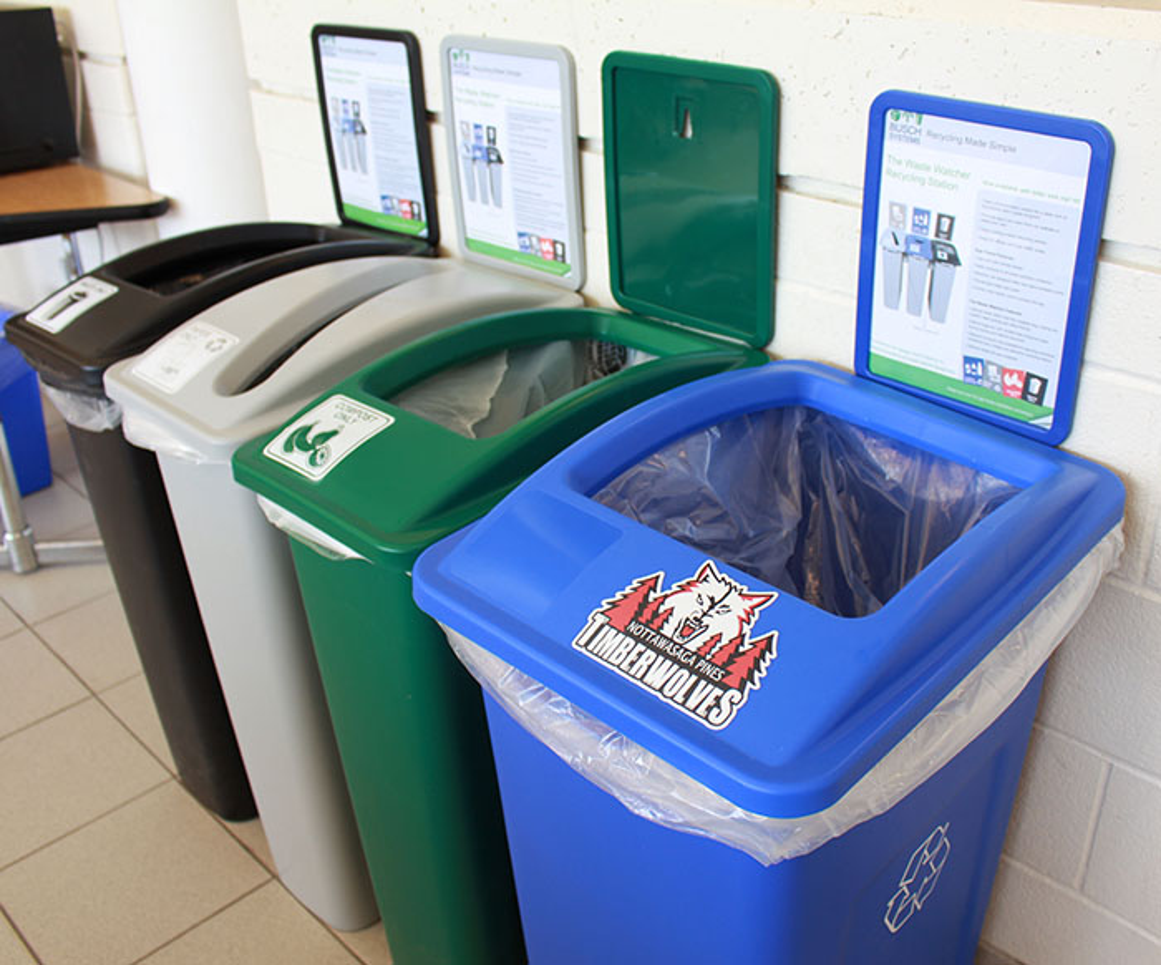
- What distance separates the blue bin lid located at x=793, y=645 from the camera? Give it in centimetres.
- 132.3 cm
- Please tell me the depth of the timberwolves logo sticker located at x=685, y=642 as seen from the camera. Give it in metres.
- 1.349 m
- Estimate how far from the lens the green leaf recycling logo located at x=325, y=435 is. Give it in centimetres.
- 164.3 cm
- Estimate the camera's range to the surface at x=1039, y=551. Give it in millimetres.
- 1448 mm
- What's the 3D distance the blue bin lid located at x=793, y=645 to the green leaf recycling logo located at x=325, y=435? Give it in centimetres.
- 54.2 cm
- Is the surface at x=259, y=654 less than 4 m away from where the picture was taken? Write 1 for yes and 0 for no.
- 1
